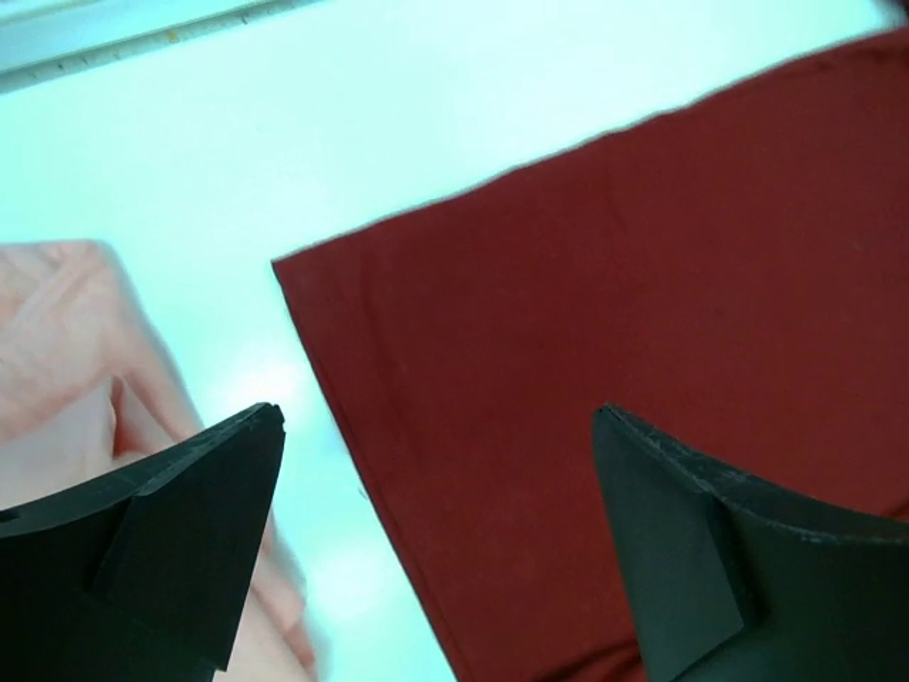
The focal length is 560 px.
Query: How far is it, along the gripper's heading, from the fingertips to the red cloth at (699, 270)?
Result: 5.9 in.
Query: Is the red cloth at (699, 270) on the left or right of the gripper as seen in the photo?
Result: Right.
